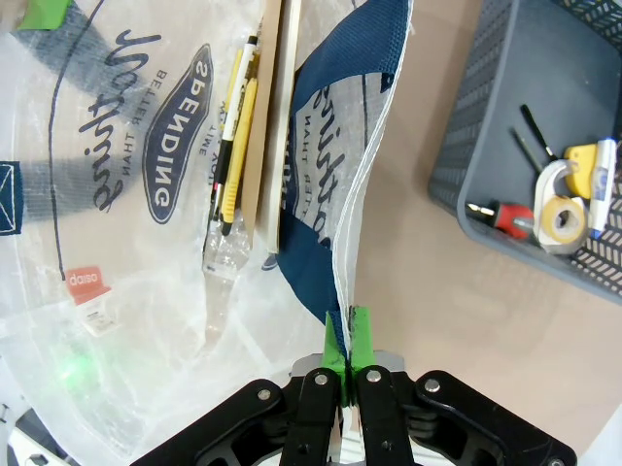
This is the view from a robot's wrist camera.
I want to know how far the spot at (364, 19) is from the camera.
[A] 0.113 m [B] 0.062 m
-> [A]
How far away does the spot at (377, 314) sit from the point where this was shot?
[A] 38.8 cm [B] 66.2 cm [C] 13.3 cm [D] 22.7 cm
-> [A]
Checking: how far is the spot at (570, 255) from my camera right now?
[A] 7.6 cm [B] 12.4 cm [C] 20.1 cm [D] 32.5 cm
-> [D]
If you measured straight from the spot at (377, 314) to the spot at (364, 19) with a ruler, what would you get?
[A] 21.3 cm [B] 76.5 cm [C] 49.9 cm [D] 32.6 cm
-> [D]
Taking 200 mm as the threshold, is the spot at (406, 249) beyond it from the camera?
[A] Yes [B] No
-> [A]
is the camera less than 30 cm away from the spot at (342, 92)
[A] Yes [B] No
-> [A]
